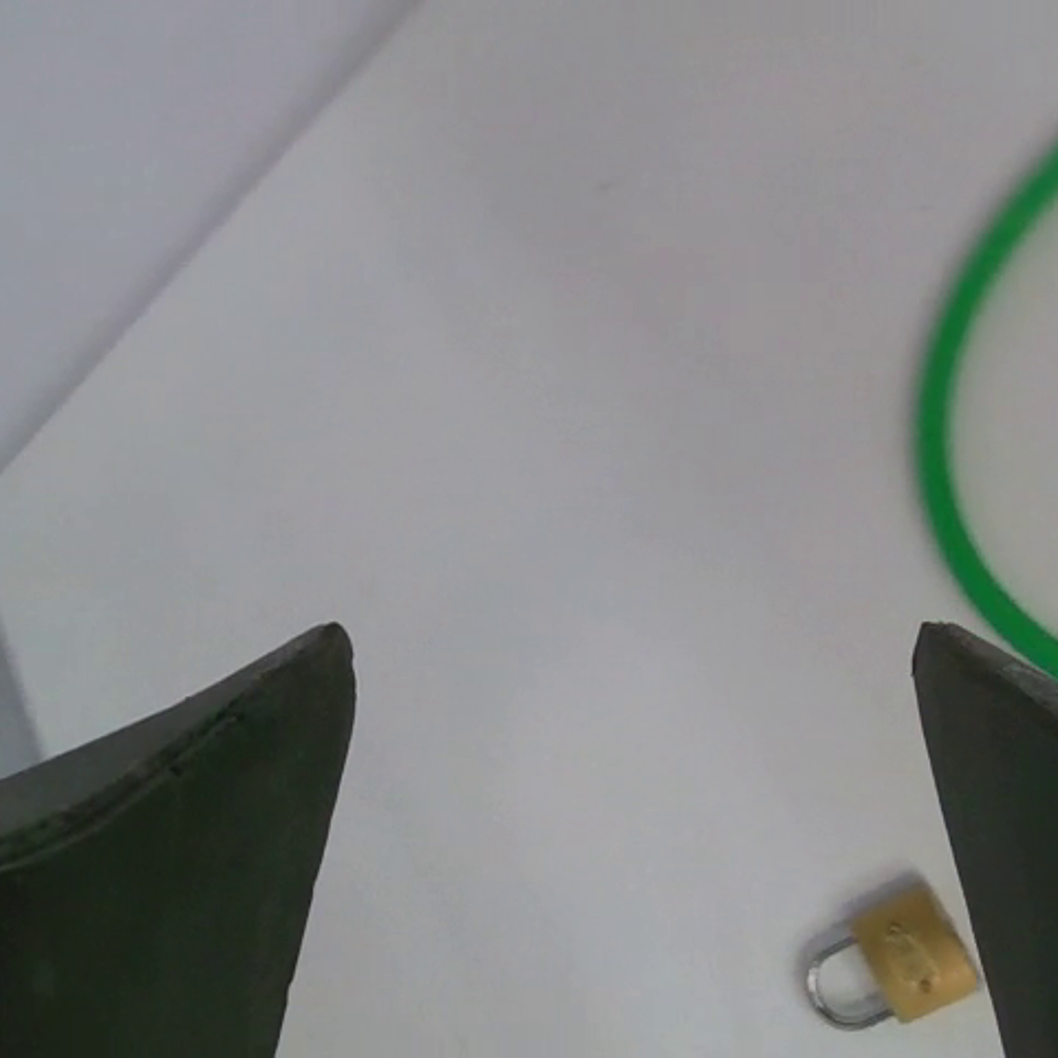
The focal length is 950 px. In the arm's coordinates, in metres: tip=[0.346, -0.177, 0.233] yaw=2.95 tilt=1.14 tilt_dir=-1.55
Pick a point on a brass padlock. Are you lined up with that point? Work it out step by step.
Brass padlock: pixel (904, 935)
Spot straight below the gripper: (896, 695)
Error right in the image ≈ 0.000 m
Error up in the image ≈ -0.080 m
Image right, in the arm's axes = (cos(yaw), sin(yaw)) = (cos(2.95), sin(2.95)) = (-0.982, 0.190)
Image up, in the arm's axes = (-sin(yaw), cos(yaw)) = (-0.190, -0.982)
Move = error right × image right + error up × image up = 0.000 × (-0.982, 0.190) + (-0.080) × (-0.190, -0.982) = (0.015, 0.079) m
Target = tip + move = (0.346, -0.177) + (0.015, 0.079) = (0.361, -0.098) m
Length of the move = √(0.015² + 0.079²) = 0.080 m
Lined up (within 0.02 m)? 0.080 ≥ 0.02, so no
